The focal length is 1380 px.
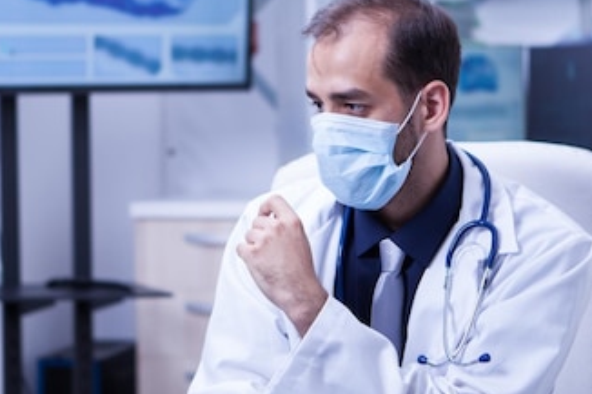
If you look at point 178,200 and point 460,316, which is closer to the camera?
point 460,316

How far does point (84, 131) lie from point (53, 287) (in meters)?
0.39

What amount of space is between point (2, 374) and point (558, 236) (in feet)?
6.53

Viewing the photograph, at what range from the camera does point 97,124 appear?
4060 mm

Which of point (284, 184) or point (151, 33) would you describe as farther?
point (151, 33)

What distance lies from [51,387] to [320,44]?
210cm

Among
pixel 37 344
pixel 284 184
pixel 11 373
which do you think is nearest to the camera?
pixel 284 184

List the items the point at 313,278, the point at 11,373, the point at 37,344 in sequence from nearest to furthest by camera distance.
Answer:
the point at 313,278
the point at 11,373
the point at 37,344

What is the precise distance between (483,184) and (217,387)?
0.46 m

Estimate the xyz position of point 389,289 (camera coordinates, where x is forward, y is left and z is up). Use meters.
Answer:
(1.81, -0.12, -0.12)

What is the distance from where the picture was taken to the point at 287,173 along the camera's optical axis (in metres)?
2.17

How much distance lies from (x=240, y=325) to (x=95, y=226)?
2.35 metres

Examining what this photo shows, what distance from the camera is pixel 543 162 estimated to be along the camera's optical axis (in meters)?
2.03

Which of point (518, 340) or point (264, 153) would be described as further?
point (264, 153)

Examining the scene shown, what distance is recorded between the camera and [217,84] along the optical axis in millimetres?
3393

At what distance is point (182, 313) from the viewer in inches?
138

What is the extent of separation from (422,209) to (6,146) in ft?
5.26

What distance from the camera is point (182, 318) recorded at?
11.5 feet

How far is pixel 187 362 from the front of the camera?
349 cm

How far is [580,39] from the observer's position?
383 centimetres

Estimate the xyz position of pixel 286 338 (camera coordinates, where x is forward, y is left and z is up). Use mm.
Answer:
(1801, 13, -184)

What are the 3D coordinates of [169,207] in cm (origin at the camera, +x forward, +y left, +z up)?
(350, 32, -3)

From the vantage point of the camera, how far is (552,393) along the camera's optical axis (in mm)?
1925
